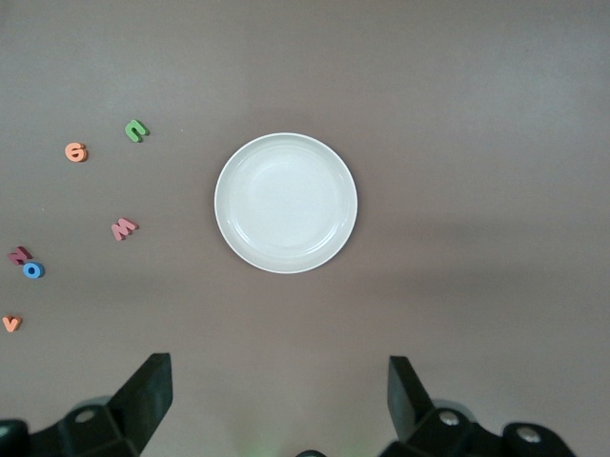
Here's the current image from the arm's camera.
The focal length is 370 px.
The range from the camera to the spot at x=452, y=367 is 59.9 cm.
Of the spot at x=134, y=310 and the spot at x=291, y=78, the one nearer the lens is the spot at x=291, y=78.
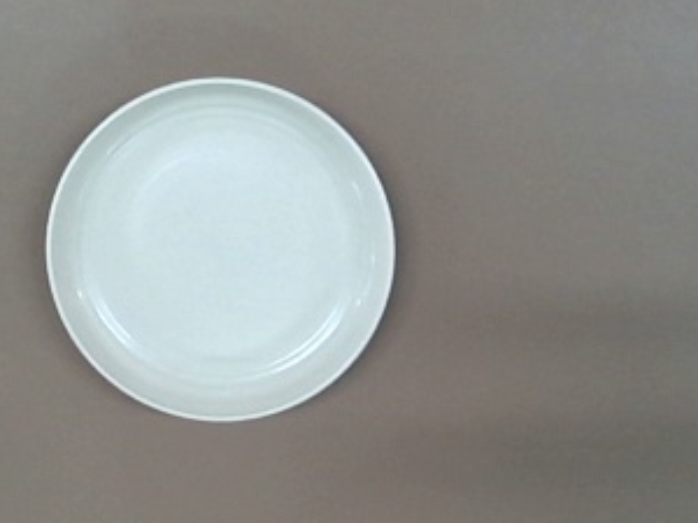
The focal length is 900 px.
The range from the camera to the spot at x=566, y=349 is 56.5 cm.
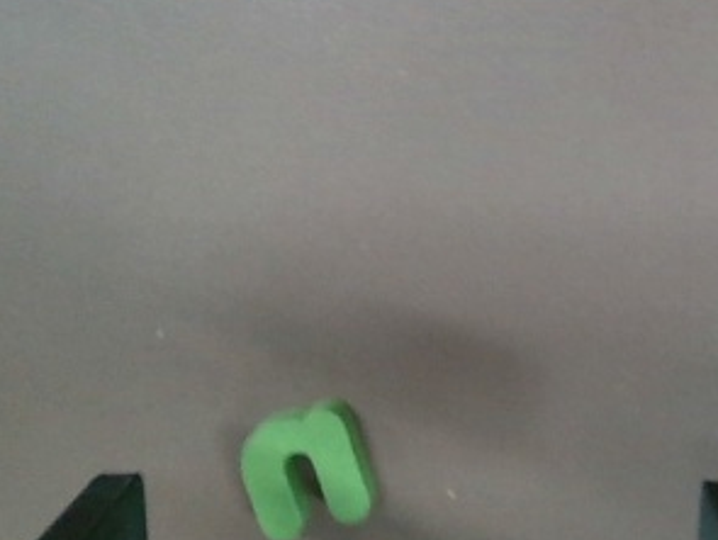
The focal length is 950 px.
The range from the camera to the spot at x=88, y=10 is 19.4 cm.
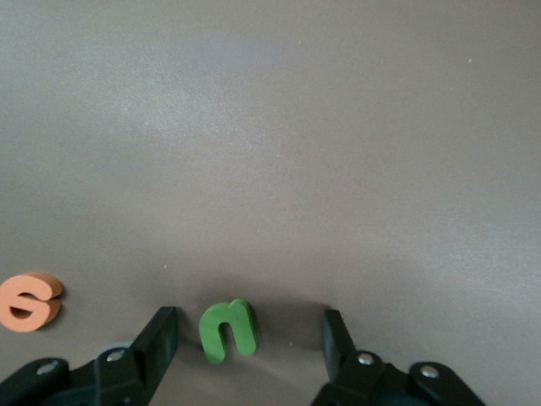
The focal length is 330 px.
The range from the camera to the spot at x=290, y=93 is 15.4 cm.
